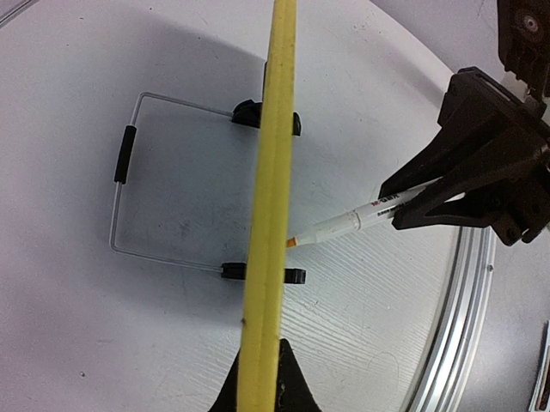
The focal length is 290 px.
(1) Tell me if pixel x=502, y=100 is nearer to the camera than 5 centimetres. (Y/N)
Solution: N
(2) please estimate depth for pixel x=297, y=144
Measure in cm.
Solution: Maybe 31.5 centimetres.
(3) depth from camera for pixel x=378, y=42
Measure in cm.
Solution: Its depth is about 45.2 centimetres.
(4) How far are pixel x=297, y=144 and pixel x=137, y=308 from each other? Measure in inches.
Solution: Approximately 9.0 inches.
